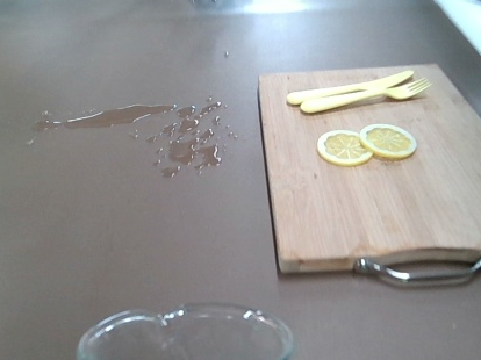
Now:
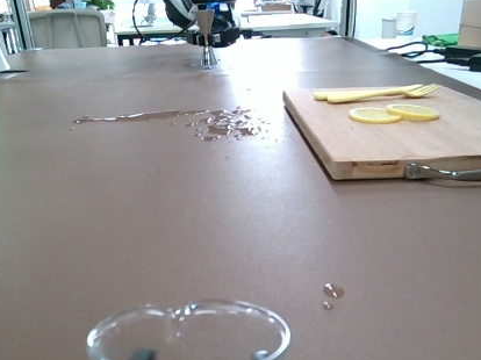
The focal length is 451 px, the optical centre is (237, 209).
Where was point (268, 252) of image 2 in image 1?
out of view
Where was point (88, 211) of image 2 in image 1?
[36, 323]
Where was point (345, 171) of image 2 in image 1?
[292, 267]
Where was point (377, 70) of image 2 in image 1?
[377, 8]
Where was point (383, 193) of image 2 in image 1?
[327, 299]
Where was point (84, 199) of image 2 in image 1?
[33, 296]
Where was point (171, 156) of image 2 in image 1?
[125, 211]
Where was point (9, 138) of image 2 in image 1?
out of view
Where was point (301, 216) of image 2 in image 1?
hidden
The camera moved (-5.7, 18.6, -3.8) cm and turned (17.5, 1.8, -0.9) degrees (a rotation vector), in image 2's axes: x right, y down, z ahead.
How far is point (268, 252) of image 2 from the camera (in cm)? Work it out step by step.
In image 1: out of view, so can't triangulate
Estimated depth ≈ 27.7 cm
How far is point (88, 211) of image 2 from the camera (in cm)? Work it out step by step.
In image 1: (36, 323)
Lens distortion: small
With the camera's turn undone = (36, 323) rotated by (-17.5, -1.8, 0.9) degrees = (-14, 487)
Parallax in y = 487 - 211 = 276 px
Pixels from centre = 487 - 209 = 278 px
Depth = (focal length * move down - pixels from centre * move ahead) / parallax = (451 * 18.6 - 278 * (-3.8)) / 276 = (8388.6 - (-1056.4)) / 276 = 9445 / 276 = 34.2 cm
